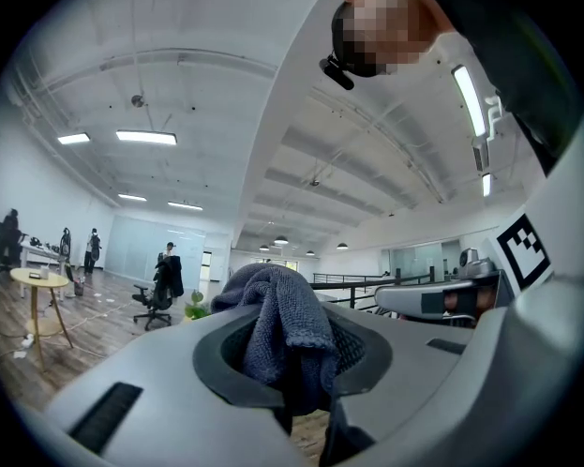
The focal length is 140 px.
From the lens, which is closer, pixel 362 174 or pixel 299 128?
pixel 299 128

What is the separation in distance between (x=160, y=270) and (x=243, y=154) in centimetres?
287.2

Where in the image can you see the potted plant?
(196, 307)

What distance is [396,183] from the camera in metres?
3.491

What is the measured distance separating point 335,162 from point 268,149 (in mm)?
2384

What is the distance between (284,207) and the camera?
5340 millimetres

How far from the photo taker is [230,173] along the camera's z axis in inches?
142.09

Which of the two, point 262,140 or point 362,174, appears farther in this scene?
point 362,174

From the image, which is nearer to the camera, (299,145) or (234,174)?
(299,145)

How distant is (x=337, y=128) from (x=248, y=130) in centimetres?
168.0

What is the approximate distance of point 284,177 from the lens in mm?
3881

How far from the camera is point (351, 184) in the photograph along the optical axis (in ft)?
13.141

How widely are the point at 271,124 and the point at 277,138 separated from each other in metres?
0.144

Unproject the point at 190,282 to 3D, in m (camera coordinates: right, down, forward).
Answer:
(-3.690, 1.796, 4.336)

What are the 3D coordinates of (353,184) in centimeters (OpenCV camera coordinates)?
(188.1, -150.1, 399.7)

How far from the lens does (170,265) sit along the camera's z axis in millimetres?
1666

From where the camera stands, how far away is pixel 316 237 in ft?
24.736

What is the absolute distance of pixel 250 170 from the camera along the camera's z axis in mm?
1428

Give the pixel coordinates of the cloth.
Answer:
(275, 323)
